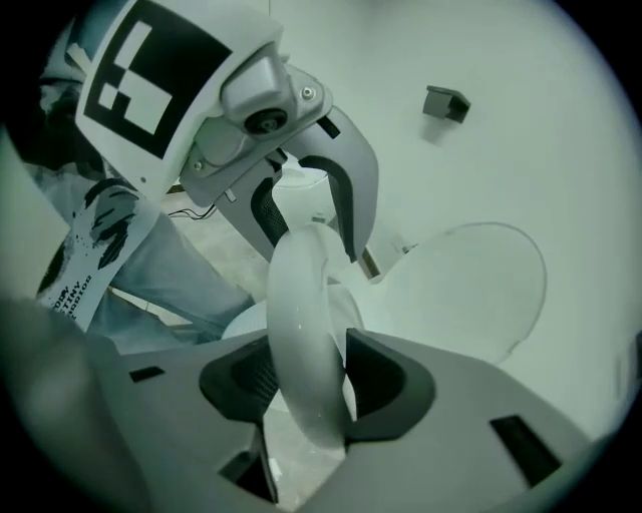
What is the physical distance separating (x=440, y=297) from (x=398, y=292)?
126 millimetres

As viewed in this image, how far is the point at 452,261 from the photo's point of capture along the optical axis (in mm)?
296

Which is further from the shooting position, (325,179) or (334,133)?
(325,179)

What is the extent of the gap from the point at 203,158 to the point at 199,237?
4.126 ft

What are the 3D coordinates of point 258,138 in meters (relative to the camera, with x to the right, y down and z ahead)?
(-0.033, -0.060, 0.065)

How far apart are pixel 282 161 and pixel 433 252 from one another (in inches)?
16.12

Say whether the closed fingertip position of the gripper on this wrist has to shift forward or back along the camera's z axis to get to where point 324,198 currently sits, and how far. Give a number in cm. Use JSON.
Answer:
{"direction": "forward", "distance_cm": 72.0}

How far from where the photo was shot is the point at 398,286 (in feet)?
1.389

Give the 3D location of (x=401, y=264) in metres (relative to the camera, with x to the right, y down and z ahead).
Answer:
(0.241, 0.030, 0.423)

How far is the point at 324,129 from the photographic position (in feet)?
0.234

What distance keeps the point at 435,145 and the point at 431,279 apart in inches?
25.15

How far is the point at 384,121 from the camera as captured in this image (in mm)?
760

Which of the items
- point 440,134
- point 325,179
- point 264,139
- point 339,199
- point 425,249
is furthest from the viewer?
point 325,179

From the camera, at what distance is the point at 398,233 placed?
32.37 inches

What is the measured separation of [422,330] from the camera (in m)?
0.333

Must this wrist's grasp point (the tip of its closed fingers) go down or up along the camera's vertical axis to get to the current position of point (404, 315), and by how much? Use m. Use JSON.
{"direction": "down", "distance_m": 0.125}

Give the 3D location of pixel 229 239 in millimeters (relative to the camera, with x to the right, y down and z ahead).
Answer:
(-667, -103, 1001)

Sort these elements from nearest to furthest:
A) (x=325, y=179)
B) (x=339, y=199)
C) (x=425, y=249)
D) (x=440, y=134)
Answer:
(x=339, y=199) < (x=425, y=249) < (x=440, y=134) < (x=325, y=179)

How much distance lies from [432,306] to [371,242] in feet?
2.561

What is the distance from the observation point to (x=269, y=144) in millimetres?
71

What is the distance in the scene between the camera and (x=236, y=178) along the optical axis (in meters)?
0.080

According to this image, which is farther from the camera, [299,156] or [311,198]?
[311,198]

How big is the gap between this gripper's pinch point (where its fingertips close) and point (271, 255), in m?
0.063

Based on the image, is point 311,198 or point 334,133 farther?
point 311,198

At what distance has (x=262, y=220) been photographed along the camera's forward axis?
10.5 cm

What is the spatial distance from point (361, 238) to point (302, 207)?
2.536 ft

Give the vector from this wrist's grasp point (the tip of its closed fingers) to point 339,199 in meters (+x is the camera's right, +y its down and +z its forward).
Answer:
(0.020, -0.091, -0.004)
